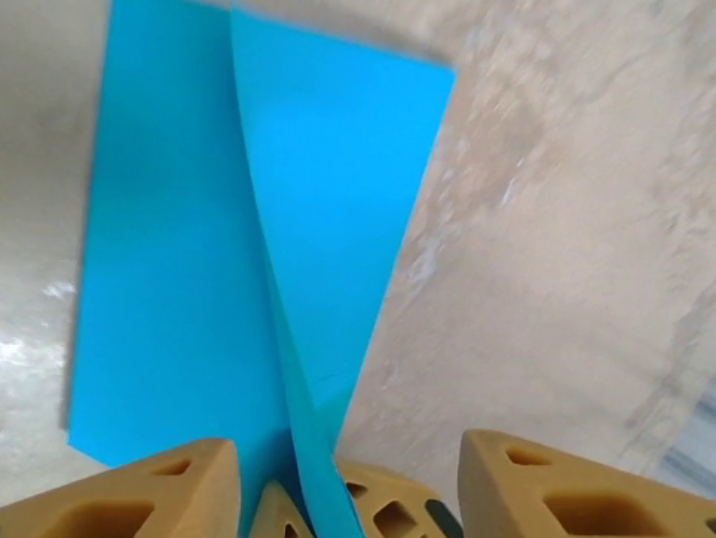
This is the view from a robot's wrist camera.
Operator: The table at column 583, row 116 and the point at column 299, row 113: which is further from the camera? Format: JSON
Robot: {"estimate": "table at column 583, row 116"}
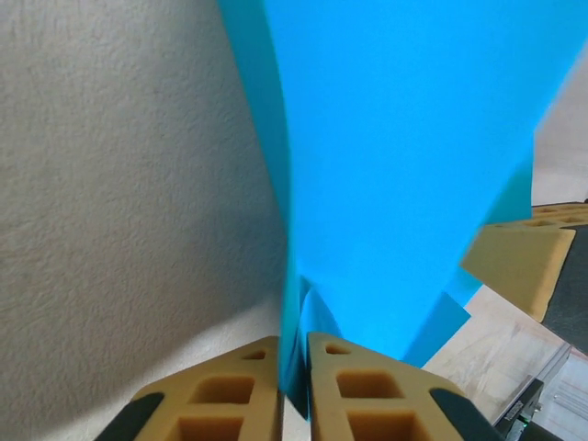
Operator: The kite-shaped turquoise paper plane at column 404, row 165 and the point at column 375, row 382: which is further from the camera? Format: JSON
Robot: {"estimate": "kite-shaped turquoise paper plane at column 404, row 165"}
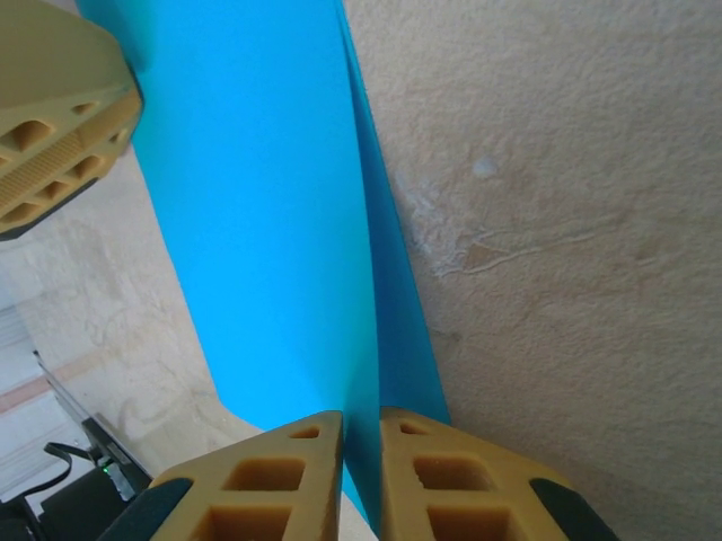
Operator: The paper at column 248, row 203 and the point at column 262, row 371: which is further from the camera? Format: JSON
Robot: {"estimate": "point at column 262, row 371"}
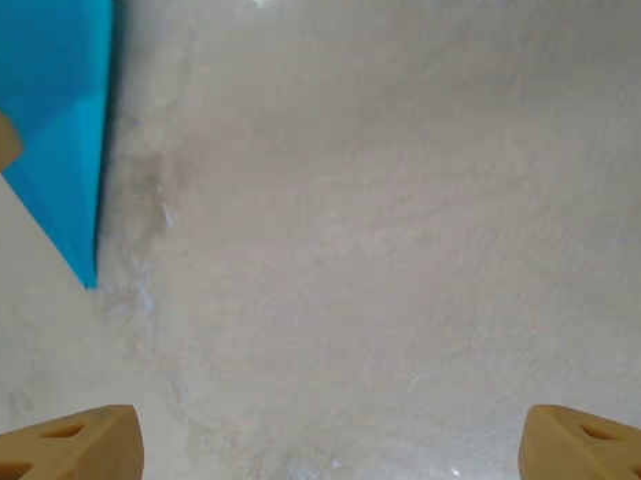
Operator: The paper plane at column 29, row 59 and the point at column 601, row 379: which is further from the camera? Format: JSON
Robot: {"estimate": "paper plane at column 29, row 59"}
